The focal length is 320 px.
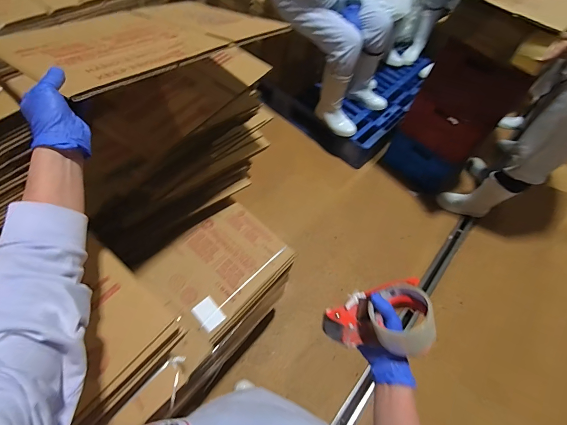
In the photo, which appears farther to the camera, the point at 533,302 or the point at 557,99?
the point at 533,302

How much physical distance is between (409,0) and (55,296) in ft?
6.21

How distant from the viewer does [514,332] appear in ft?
4.40

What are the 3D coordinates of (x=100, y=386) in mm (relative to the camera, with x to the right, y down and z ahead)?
(-247, 234, 425)

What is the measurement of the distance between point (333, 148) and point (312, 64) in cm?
45.7

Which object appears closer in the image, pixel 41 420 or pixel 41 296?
pixel 41 420

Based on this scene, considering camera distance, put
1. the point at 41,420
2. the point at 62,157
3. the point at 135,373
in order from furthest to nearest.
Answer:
the point at 135,373, the point at 62,157, the point at 41,420

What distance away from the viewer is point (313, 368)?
1221 mm

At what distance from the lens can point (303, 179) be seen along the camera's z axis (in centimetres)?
170.7

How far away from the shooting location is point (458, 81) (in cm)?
140.1

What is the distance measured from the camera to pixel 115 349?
0.45 metres

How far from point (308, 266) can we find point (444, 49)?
107.7cm

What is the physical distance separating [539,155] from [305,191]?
3.308ft

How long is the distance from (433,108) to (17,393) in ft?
5.60

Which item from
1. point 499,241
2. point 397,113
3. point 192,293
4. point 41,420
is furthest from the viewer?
point 397,113

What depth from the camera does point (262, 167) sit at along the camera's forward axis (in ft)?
5.51

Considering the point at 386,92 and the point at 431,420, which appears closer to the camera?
the point at 431,420

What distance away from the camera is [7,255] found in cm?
30.1

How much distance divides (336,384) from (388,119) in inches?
52.90

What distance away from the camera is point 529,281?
1478 mm

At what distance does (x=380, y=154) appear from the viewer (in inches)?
71.03

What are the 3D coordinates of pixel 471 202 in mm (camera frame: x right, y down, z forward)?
(940, -51, 1575)

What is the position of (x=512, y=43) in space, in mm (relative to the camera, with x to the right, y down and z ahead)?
(802, -592, 1108)
